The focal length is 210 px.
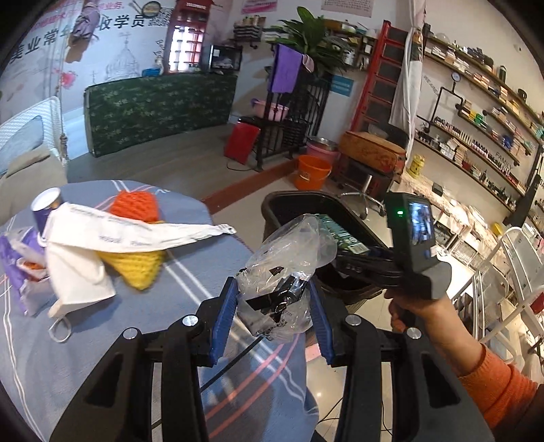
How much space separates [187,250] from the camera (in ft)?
0.720

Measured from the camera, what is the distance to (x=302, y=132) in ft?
6.301

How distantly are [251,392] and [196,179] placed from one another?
54.43 inches

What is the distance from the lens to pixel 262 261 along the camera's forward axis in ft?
0.372

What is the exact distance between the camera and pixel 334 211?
49.3 centimetres

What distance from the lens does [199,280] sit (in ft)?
0.643

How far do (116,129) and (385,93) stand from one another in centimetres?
252.7

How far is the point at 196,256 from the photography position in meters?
0.216

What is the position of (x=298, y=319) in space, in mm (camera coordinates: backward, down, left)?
(-106, 50, -14)

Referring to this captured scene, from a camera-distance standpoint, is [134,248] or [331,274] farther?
[331,274]

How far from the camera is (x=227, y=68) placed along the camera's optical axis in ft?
6.942

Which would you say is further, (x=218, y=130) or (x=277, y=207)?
(x=218, y=130)

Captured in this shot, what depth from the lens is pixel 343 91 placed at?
68.22 inches

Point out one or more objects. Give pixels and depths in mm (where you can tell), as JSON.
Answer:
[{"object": "bin", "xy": [282, 203], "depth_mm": 481}, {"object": "tabletop", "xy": [101, 340]}, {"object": "purple paper cup", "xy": [46, 207]}, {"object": "white mailer bag", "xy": [101, 245], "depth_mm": 147}]

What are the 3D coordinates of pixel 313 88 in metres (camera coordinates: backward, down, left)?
(-1.830, -1.501, -0.428)

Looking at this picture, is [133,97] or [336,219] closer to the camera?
[336,219]

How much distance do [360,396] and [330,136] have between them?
7.775 ft

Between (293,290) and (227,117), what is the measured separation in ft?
9.621
